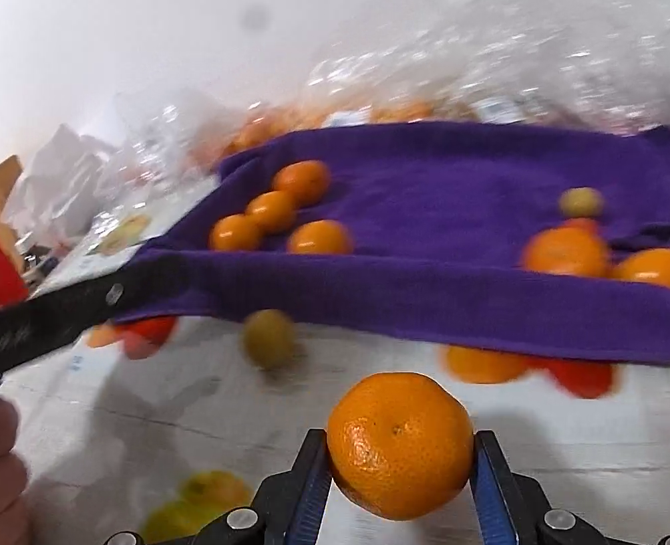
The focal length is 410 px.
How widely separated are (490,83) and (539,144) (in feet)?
0.359

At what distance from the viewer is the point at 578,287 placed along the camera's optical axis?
0.470 feet

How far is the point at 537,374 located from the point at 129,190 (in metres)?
0.435

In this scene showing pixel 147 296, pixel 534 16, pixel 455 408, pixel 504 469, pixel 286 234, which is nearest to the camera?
pixel 504 469

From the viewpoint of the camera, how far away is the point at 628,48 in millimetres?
257

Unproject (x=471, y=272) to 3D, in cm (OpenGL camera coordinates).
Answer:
(5.6, 0.1, -16.4)

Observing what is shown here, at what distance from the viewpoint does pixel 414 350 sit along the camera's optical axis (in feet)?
0.611

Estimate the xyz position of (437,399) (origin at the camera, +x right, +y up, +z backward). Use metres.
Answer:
(0.027, -0.034, -0.103)

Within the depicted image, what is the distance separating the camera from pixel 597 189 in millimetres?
257

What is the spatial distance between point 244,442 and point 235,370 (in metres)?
0.045

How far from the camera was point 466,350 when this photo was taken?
17.8 centimetres

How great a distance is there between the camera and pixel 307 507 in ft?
0.263

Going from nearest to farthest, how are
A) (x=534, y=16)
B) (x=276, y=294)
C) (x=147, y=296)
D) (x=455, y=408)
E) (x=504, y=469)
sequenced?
(x=504, y=469) → (x=455, y=408) → (x=147, y=296) → (x=276, y=294) → (x=534, y=16)

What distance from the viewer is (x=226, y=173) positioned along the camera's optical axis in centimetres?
35.4

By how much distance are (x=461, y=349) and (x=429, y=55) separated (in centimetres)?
35.9

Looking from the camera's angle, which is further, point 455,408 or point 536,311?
point 536,311

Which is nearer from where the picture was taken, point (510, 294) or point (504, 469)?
point (504, 469)

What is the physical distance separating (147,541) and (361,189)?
0.914 feet

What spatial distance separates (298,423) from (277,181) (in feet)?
0.676

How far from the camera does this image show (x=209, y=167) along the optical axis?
0.435m

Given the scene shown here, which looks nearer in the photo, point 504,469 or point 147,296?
point 504,469

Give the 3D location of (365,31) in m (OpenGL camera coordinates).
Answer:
(0.023, 0.280, -0.418)

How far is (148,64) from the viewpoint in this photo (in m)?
0.563
